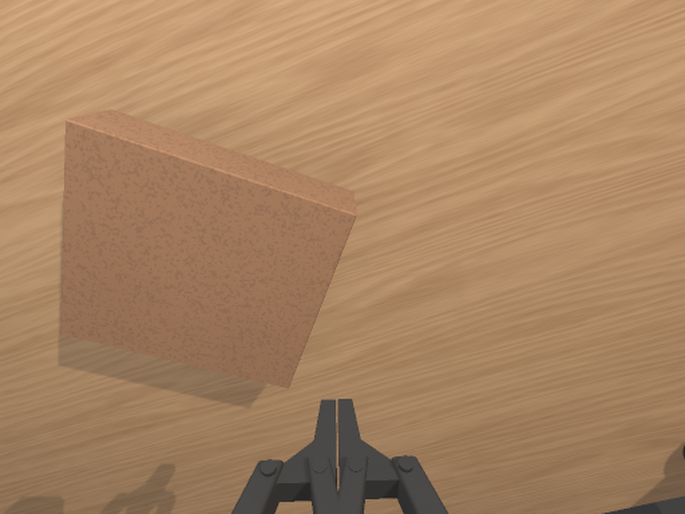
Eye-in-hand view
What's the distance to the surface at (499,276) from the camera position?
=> 0.303 m
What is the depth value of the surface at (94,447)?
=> 0.386 m
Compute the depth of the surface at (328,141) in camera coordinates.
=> 0.252 m
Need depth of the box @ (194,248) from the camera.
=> 0.234 m
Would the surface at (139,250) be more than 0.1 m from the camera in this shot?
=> yes
